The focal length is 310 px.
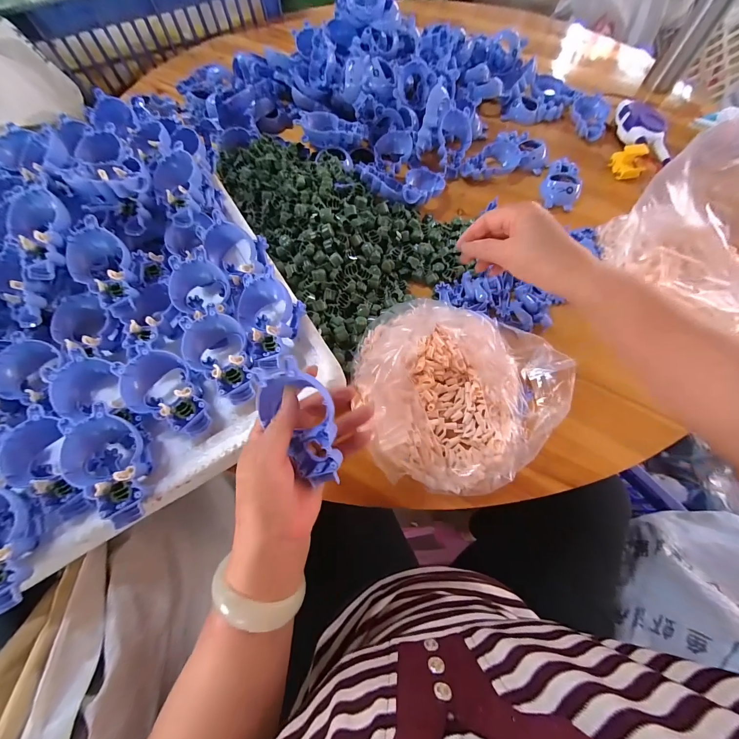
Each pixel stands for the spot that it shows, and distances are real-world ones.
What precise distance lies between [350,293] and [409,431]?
187 millimetres

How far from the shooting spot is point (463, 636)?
0.245m

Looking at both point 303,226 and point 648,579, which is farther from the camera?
point 648,579

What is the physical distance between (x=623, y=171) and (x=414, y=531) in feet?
2.850

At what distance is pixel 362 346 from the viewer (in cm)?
36.1

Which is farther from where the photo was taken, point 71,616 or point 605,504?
point 605,504

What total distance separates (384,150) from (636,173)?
1.305ft

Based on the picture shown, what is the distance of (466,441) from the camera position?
1.108ft

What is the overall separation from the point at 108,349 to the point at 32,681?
11.12 inches

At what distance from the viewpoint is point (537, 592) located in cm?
48.5

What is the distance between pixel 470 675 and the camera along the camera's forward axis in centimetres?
21.7

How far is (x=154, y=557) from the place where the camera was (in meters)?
0.329

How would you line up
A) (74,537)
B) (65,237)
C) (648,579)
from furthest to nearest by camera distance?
(648,579) → (65,237) → (74,537)

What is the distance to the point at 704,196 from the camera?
0.408m

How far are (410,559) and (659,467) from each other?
694 millimetres

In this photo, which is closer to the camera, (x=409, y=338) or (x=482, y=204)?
(x=409, y=338)

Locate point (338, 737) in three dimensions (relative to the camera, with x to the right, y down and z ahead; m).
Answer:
(-0.019, 0.220, 0.187)

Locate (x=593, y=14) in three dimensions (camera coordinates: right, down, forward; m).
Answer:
(0.726, -1.152, 1.015)

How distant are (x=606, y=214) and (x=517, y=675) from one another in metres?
0.560

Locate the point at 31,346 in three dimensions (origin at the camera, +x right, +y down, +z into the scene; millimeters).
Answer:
(-350, -24, 324)

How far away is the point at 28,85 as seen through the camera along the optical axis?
1.934ft

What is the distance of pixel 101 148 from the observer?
40.9 cm

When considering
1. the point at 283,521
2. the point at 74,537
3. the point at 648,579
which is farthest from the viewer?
the point at 648,579
